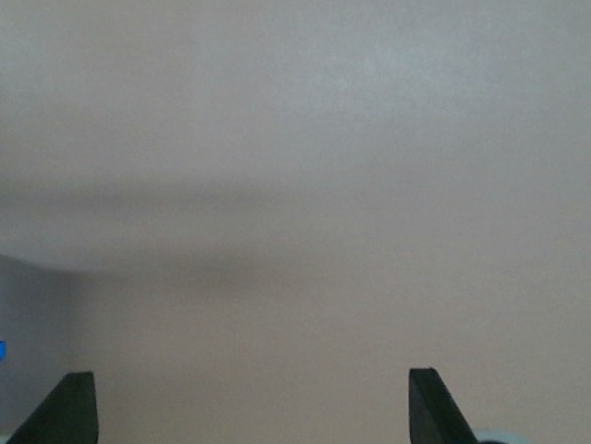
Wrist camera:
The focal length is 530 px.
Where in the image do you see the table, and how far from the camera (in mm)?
(248, 395), 665 millimetres
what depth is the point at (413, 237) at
621 millimetres.
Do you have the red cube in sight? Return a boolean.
False
